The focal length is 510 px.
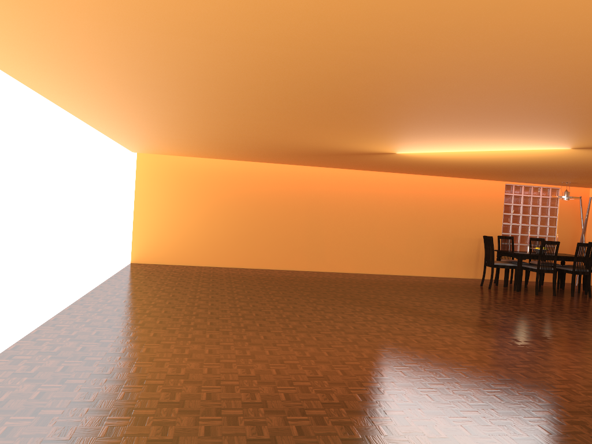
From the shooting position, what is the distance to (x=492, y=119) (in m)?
3.50

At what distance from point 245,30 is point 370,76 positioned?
808 millimetres

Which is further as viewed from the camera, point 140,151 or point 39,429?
point 140,151

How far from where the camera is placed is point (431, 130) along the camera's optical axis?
13.4 ft

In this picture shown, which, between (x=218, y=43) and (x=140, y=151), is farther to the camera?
(x=140, y=151)

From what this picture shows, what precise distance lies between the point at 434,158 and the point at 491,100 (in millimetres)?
3029

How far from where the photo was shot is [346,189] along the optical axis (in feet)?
28.4

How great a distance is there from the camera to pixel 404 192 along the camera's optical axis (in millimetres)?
8805

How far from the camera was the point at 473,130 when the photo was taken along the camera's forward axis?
13.0 feet

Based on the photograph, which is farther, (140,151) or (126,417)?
(140,151)

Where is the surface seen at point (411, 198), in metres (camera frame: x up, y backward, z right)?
(0.40, -8.83, 1.99)

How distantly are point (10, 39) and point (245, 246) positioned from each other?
20.3ft

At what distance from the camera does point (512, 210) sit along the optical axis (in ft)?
30.0

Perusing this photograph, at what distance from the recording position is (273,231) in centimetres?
848

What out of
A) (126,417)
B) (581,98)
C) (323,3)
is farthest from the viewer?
(581,98)

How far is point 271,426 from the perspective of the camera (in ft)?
7.83

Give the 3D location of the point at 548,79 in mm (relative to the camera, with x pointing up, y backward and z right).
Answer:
(679, -2444, 1206)

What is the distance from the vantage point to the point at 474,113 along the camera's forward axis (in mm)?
3311

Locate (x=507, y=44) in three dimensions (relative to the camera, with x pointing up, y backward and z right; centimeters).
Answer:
(69, -200, 82)

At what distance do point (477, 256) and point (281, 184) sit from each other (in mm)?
3697

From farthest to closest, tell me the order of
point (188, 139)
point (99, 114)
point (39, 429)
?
point (188, 139) > point (99, 114) > point (39, 429)

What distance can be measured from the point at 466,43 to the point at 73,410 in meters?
2.39

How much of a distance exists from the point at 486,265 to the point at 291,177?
340 cm
